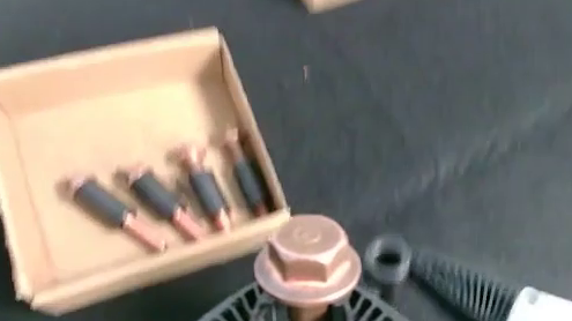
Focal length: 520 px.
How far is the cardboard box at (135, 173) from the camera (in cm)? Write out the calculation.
Actual size ≈ 15.9 cm
Endpoints: (108, 46), (159, 281)
Apparent size = sqrt((159 - 108)^2 + (281 - 46)^2) = 240 px
Depth = focal length * actual size / apparent size = 520 * 15.9 / 240 = 34.5 cm
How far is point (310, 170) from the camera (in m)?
0.384
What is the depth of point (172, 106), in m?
0.373
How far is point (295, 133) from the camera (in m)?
0.393
